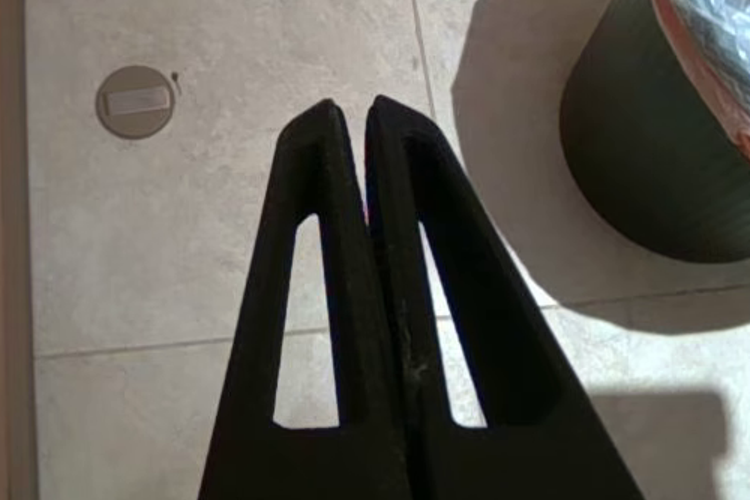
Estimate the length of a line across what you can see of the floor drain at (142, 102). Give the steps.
True size ≈ 5.7 cm
Edges: (96, 102), (173, 102)
Size in the image = 173 − 96 = 77 px
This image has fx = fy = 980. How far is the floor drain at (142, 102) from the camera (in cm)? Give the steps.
Distance from the camera = focal length × true size / size in the image = 980 × 5.7 / 77 = 72.5 cm
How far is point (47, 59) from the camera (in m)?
0.738
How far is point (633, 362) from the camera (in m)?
0.668
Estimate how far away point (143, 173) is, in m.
0.708
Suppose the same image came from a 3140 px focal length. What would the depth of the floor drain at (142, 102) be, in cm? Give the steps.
Distance from the camera = focal length × true size / size in the image = 3140 × 5.7 / 77 = 232.4 cm
